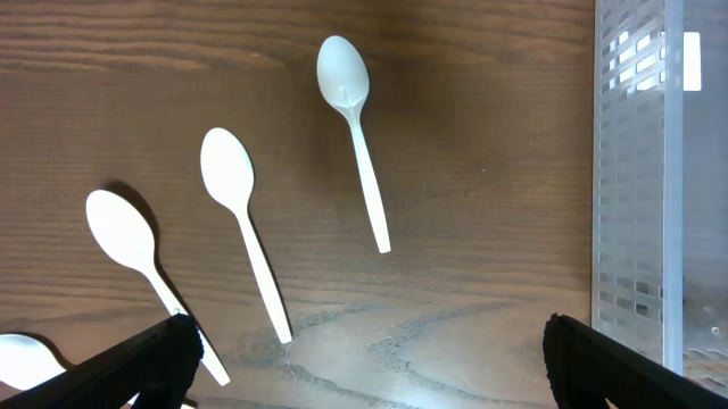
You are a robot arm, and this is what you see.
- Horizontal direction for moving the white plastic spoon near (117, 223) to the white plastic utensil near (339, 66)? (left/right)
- right
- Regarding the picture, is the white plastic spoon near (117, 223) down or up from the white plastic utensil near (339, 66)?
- down
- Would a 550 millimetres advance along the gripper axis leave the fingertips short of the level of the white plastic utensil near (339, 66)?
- no
